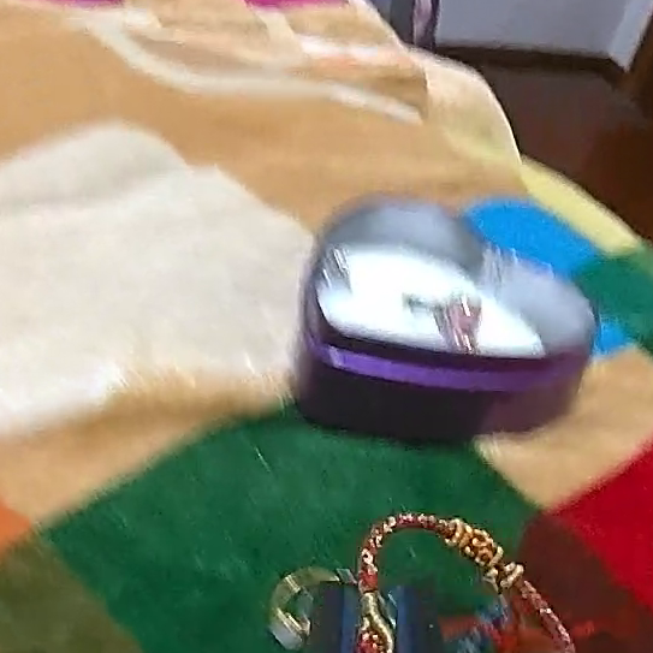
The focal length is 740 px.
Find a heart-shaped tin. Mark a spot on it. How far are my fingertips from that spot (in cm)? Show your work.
Where the fingertips would meet: at (377, 611), depth ≈ 13.1 cm
Heart-shaped tin: at (393, 373), depth ≈ 20.9 cm
Forward = object depth − fingertip depth = 20.9 − 13.1 = 7.8 cm
Right of the fingertips ≈ 0.5 cm
Down from the fingertips ≈ -4.8 cm
Total distance = √(forward² + right² + down²) = √(7.8² + 0.5² + (-4.8)²) = 9.2 cm
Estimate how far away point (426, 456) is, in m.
0.225
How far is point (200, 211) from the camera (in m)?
0.290
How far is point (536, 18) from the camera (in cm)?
179.8
